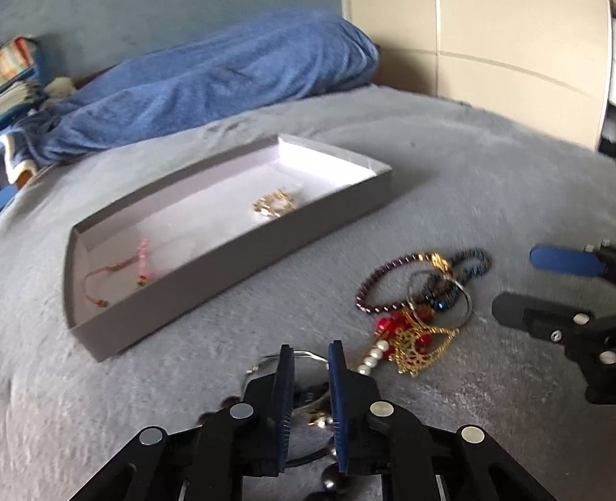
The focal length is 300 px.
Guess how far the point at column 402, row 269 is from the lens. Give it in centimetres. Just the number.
20.7
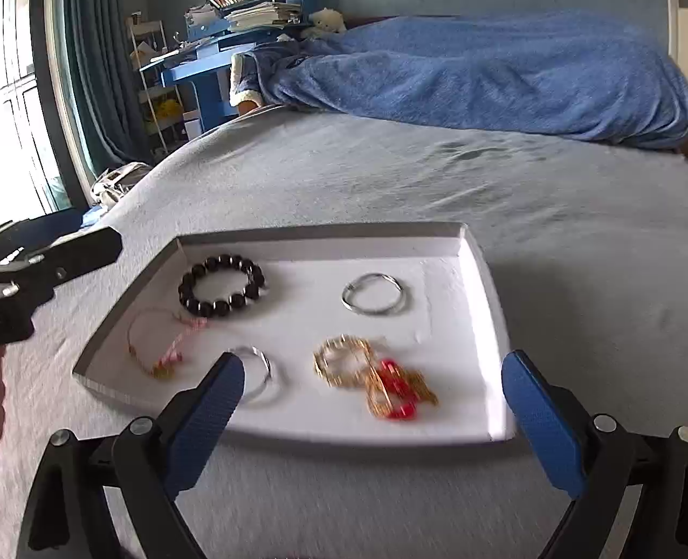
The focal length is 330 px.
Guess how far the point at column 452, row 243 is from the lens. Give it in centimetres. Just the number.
27.6
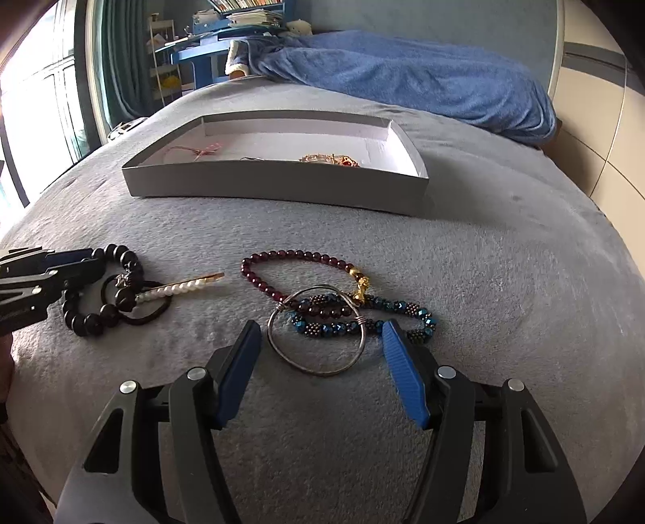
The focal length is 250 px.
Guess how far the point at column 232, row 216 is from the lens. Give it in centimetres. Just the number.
18.4
